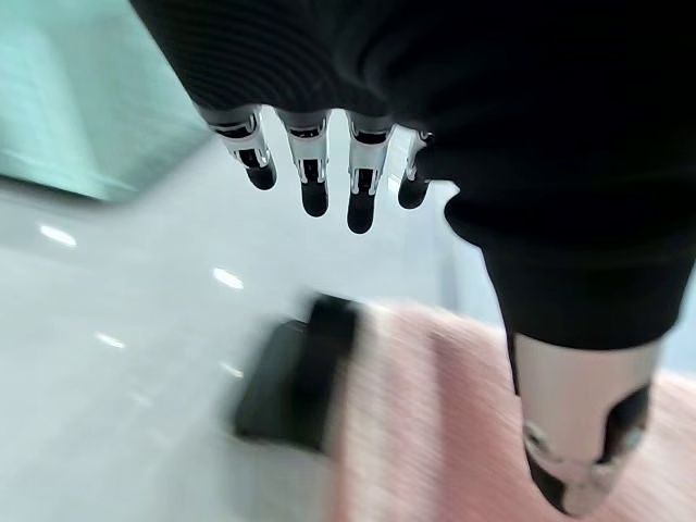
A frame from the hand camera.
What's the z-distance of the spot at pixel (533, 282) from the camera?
Looks like 6.3 centimeters.
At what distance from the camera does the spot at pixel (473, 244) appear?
I'd say 6.9 centimeters.
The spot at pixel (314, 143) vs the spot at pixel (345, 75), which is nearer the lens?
The spot at pixel (345, 75) is nearer the lens.
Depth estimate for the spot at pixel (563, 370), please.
Close to 7.2 centimeters.
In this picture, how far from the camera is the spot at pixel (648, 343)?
Depth: 6.2 centimeters.
